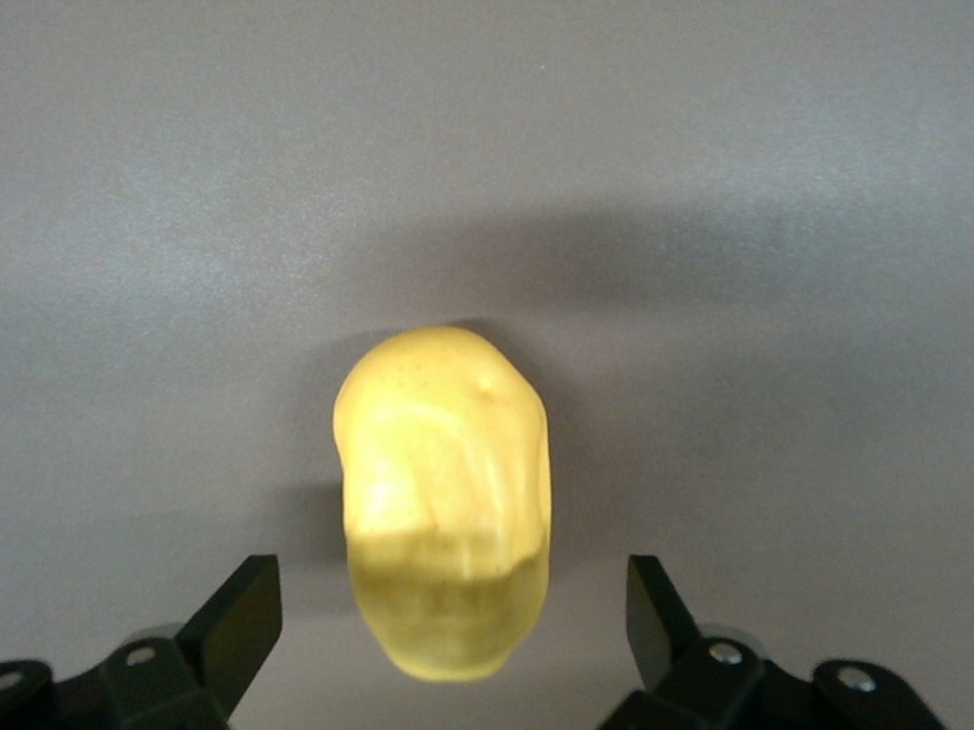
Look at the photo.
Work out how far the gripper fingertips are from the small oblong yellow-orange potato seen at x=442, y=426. My estimate: 60mm.
